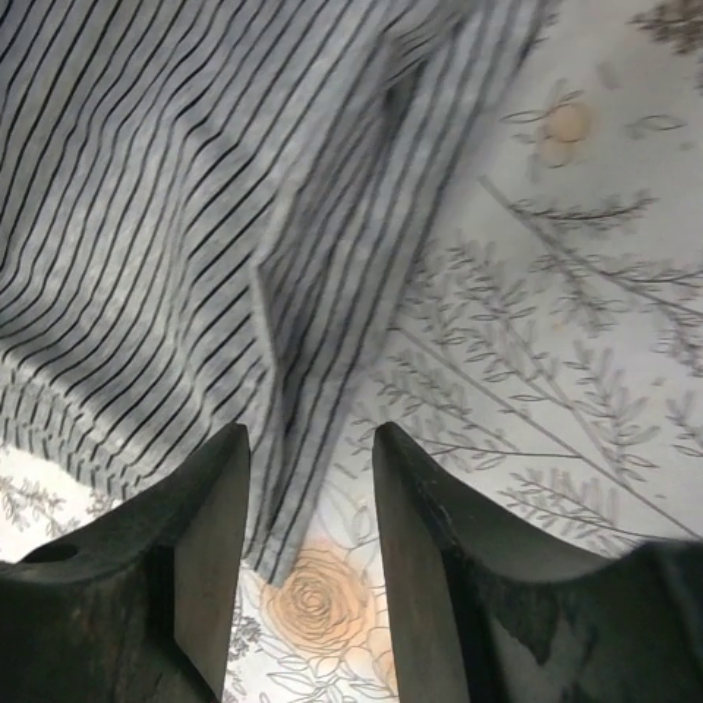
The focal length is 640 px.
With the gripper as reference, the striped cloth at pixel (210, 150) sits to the left.
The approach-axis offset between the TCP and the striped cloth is 8.5 cm.
